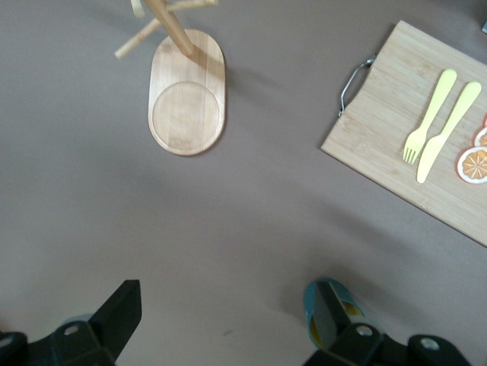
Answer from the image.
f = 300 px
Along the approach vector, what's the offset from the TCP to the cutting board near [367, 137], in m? 0.324 metres
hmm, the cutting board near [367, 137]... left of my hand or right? right
